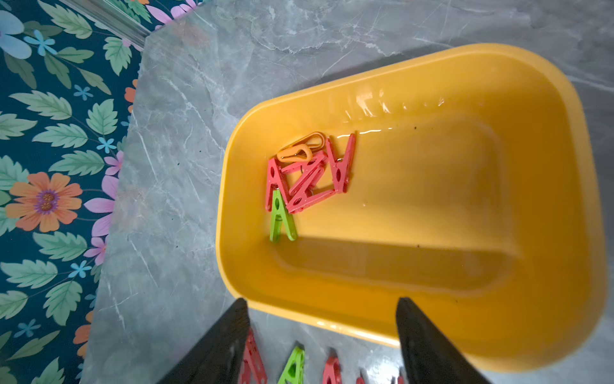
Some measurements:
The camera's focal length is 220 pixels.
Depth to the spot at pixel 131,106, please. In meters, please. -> Somewhere near 0.52 meters.
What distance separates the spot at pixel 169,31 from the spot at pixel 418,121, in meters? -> Just about 0.54 meters.
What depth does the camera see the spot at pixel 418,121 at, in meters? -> That's 0.19 meters.
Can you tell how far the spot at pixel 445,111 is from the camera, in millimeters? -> The depth is 181 millimeters.
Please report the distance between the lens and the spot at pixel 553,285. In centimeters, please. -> The spot at pixel 553,285 sits about 11 centimeters away.
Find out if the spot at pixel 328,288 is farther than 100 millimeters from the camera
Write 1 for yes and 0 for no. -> 1
